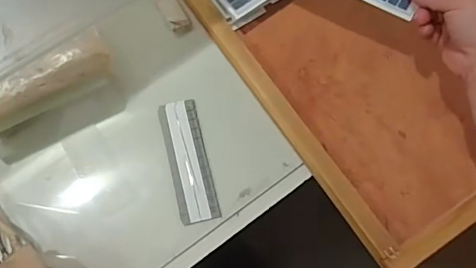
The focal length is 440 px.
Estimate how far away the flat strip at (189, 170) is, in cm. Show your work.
Edges: (176, 101), (203, 223)
Real size ≈ 13.2 cm
Size in pixels = sqrt((203 - 176)^2 + (223 - 101)^2) = 125 px
Distance = focal length * real size / size in pixels = 440 * 13.2 / 125 = 46.5 cm
